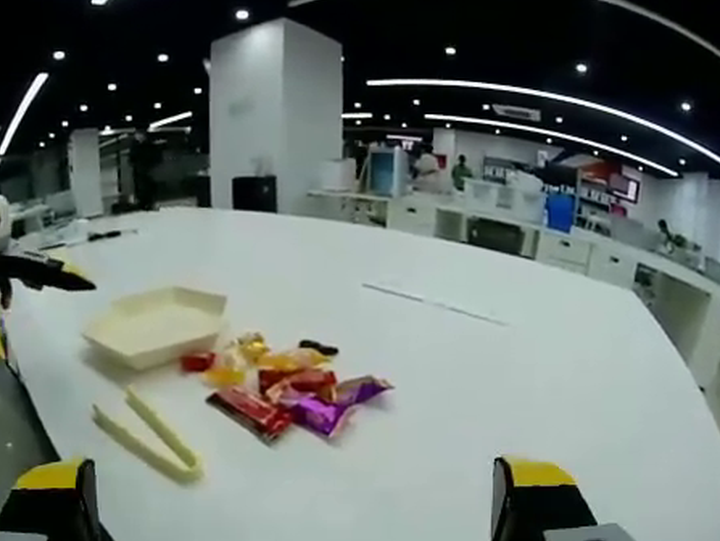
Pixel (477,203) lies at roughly 244.4 centimetres from the camera.
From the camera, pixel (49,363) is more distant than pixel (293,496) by 9.2 centimetres.
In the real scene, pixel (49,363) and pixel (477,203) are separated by 258.6 centimetres, point to point.
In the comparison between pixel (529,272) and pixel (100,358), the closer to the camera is pixel (100,358).
